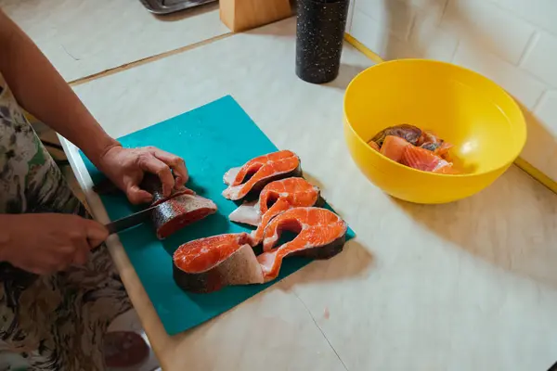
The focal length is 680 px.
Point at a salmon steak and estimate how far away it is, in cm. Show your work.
Location: (276, 203)
Edges: (232, 221), (313, 185)
Span in pixels = sqrt((313 - 232)^2 + (221 - 185)^2) = 89 px
True span ≈ 12.4 cm
Distance = focal length * true span / span in pixels = 680 * 12.4 / 89 = 94.7 cm
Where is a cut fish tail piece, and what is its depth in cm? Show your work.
Location: (216, 263)
Edges: (174, 268), (256, 259)
Span in pixels = sqrt((256 - 174)^2 + (268 - 259)^2) = 82 px
True span ≈ 10.8 cm
Distance = focal length * true span / span in pixels = 680 * 10.8 / 82 = 89.6 cm
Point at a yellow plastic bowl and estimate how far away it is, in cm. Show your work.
Location: (439, 113)
Edges: (344, 108), (523, 145)
Span in pixels = sqrt((523 - 344)^2 + (145 - 108)^2) = 183 px
True span ≈ 27.7 cm
Distance = focal length * true span / span in pixels = 680 * 27.7 / 183 = 102.9 cm
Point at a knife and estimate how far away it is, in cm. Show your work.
Location: (130, 221)
Edges: (109, 230), (159, 205)
Span in pixels = sqrt((159 - 109)^2 + (230 - 205)^2) = 56 px
True span ≈ 7.6 cm
Distance = focal length * true span / span in pixels = 680 * 7.6 / 56 = 92.3 cm
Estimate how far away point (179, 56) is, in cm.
121.1
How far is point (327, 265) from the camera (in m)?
0.92
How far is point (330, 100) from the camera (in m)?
1.15
